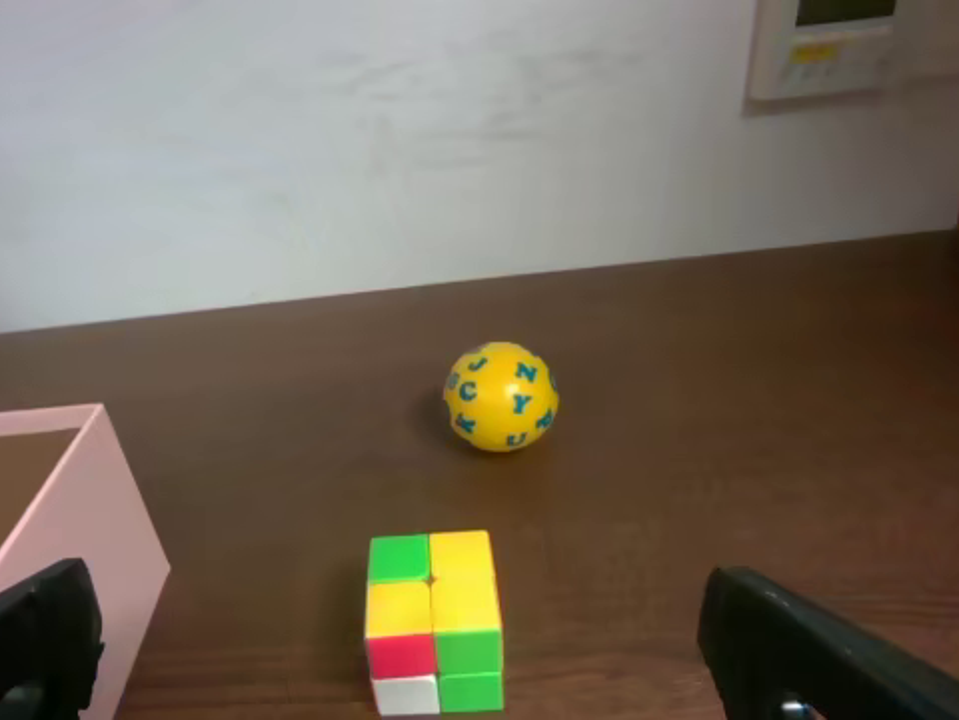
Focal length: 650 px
Prompt: If depth keying removed only the more distant of the colour cube at [434, 617] and the ball, would the ball disappear from the picture?
Response: Yes.

Prompt: Would the lens need a longer focus distance for the ball than for the colour cube at [434, 617]?
Response: Yes.

